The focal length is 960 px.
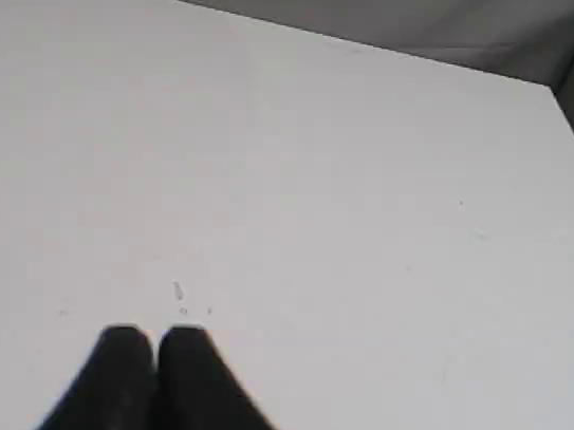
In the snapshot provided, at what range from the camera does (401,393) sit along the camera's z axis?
418 millimetres

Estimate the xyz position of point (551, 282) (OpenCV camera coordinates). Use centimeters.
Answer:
(13.4, 3.4, 52.4)

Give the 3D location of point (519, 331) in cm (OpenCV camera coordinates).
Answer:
(10.8, 5.4, 48.1)

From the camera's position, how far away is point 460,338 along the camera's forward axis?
1.515 feet

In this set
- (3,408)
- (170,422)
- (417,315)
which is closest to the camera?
(170,422)

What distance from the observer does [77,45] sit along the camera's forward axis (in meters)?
0.587

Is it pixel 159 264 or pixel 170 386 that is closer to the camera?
pixel 170 386

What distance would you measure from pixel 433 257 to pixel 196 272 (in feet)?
0.442

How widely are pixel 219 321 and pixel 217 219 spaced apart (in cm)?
7.6

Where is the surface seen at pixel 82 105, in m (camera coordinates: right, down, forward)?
(-0.115, -0.062, 0.532)

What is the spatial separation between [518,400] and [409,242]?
0.107 m

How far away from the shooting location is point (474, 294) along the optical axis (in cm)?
49.4

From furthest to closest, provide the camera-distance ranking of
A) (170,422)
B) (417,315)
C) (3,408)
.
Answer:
1. (417,315)
2. (3,408)
3. (170,422)

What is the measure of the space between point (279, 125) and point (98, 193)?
0.148m

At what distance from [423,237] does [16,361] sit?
0.241 meters

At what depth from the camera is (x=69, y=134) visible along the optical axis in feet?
1.644

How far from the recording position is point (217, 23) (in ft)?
2.211

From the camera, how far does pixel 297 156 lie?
55.3cm

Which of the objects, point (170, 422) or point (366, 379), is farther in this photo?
point (366, 379)

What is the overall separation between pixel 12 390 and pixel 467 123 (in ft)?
1.295

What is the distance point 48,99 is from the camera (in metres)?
0.525

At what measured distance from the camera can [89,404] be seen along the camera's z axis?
92mm

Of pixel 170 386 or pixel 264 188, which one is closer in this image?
pixel 170 386
